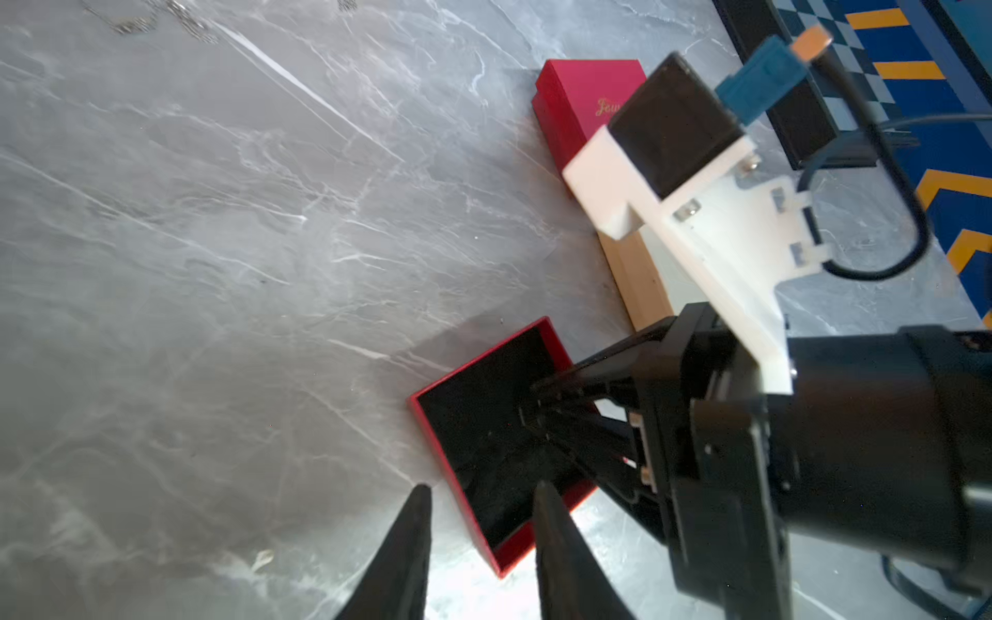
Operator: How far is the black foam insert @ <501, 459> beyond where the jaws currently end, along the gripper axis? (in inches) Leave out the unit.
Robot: 2.3
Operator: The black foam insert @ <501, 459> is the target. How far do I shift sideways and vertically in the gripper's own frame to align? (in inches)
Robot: 0.3 to the right, 2.2 down
